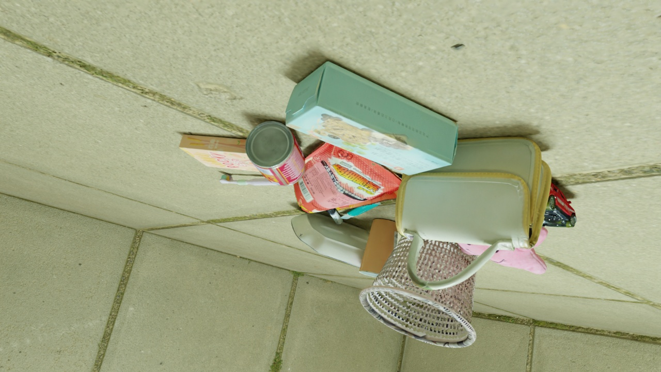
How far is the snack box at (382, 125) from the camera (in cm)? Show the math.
Opposite edges: (293, 89), (454, 156)
Real size ≈ 18.6 cm
Size in the image = √((454 - 293)² + (156 - 89)²) = 174 px
Focal length ≈ 470 px
Depth = focal length × real size / size in the image = 470 × 18.6 / 174 = 50.2 cm
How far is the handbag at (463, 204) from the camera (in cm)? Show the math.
Opposite edges: (395, 211), (544, 211)
Real size ≈ 16.9 cm
Size in the image = 544 - 395 = 149 px
Depth = focal length × real size / size in the image = 470 × 16.9 / 149 = 53.3 cm
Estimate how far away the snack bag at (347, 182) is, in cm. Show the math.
Opposite edges: (294, 184), (400, 184)
Real size ≈ 15.8 cm
Size in the image = 400 - 294 = 106 px
Depth = focal length × real size / size in the image = 470 × 15.8 / 106 = 70.1 cm
